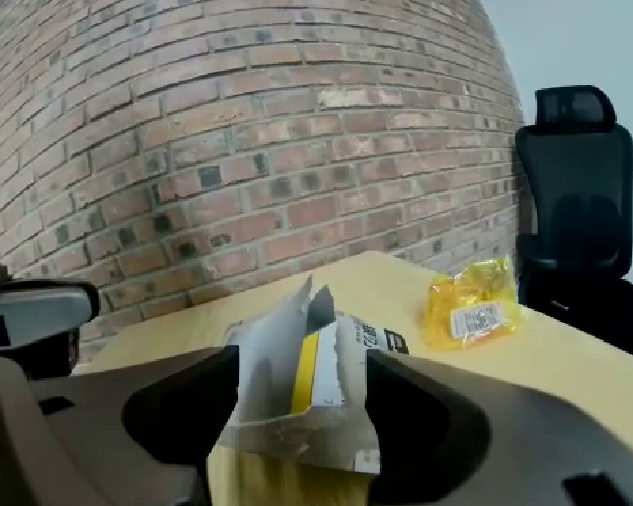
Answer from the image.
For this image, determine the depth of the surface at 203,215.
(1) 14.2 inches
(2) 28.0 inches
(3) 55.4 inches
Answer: 1
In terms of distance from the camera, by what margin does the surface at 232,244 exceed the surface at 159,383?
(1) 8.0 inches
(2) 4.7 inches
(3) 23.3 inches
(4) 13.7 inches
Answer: 4
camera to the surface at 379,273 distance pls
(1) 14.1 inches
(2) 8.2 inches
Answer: 1
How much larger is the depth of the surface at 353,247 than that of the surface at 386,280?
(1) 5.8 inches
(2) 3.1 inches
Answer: 1
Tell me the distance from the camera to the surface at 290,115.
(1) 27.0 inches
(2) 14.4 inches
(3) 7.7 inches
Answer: 2
